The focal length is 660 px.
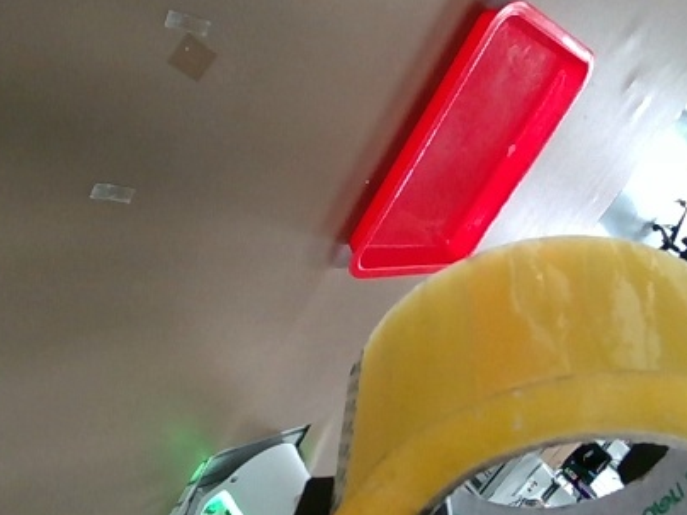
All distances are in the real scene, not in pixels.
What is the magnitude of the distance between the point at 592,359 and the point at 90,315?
0.508 meters

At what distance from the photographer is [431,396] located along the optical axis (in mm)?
119

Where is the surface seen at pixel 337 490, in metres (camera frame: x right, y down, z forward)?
(-0.001, 0.047, 0.134)

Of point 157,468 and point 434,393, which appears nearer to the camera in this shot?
point 434,393

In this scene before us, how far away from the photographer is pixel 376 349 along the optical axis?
14.7 cm

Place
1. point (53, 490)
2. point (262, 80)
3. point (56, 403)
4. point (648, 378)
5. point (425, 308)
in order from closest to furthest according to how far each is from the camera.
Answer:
point (648, 378) → point (425, 308) → point (262, 80) → point (56, 403) → point (53, 490)

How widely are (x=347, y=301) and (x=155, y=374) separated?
10.29 inches

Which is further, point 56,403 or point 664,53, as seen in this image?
point 664,53

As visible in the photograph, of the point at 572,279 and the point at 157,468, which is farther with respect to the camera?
the point at 157,468

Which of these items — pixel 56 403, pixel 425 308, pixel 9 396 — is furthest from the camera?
pixel 56 403

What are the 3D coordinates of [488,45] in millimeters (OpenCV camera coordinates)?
(152, -222, 676)

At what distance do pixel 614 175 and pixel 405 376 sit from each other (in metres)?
1.237

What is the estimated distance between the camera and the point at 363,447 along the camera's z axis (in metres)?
0.128

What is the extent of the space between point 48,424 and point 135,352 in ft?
0.305

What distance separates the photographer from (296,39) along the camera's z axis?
1.661 feet

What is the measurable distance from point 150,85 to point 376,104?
23.3cm

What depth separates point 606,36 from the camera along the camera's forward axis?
839 millimetres

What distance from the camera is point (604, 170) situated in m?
1.175

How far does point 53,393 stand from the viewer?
0.584 meters

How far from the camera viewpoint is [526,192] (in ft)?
3.267

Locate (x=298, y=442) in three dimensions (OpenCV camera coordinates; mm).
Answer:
(-66, 281, 1010)

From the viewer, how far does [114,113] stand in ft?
1.468
